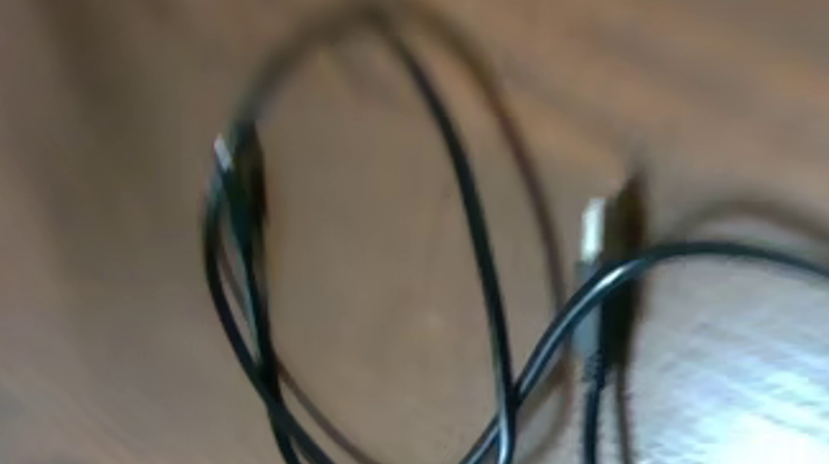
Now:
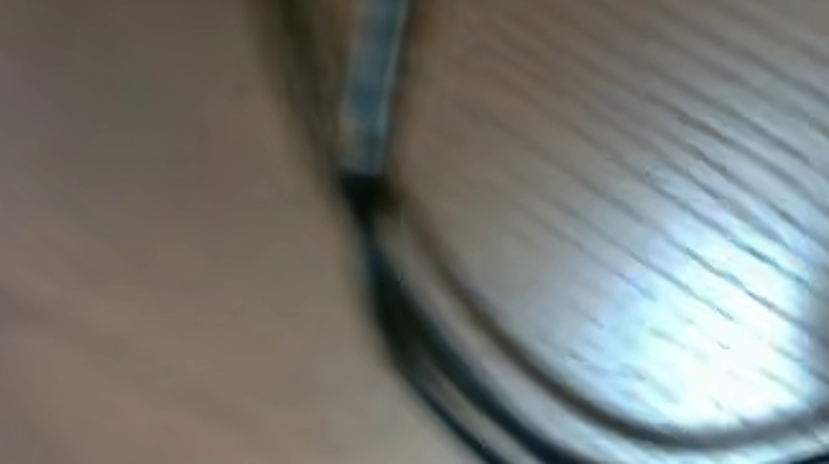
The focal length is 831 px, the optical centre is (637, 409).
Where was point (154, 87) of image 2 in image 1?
[122, 331]
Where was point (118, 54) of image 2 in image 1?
[106, 317]
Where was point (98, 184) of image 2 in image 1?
[101, 388]
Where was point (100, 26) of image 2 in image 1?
[98, 305]
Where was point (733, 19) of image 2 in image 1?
[322, 258]
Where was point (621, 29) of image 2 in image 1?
[289, 269]
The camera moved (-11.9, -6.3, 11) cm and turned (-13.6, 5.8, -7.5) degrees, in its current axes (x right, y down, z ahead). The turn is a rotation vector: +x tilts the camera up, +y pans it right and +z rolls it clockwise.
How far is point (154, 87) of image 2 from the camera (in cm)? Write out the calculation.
Same point in image 1: (122, 331)
Lens distortion: small
Without the rotation = (122, 331) rotated by (13.6, -5.8, 7.5) degrees = (-12, 25)
Shift in x = -12 - 154 = -166 px
Pixels from centre = -12 - 637 = -649 px
Depth = (focal length * move right - pixels from centre * move ahead) / shift = (831 * (-11.9) - (-649) * 11) / (-166) = (-9888.9 - (-7139)) / (-166) = -2749.9 / (-166) = 16.6 cm
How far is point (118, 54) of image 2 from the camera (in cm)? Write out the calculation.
Same point in image 1: (106, 317)
Lens distortion: small
Without the rotation = (106, 317) rotated by (13.6, -5.8, 7.5) degrees = (-32, 5)
Shift in x = -32 - 118 = -150 px
Pixels from centre = -32 - 637 = -669 px
Depth = (focal length * move right - pixels from centre * move ahead) / shift = (831 * (-11.9) - (-669) * 11) / (-150) = (-9888.9 - (-7359)) / (-150) = -2529.9 / (-150) = 16.9 cm
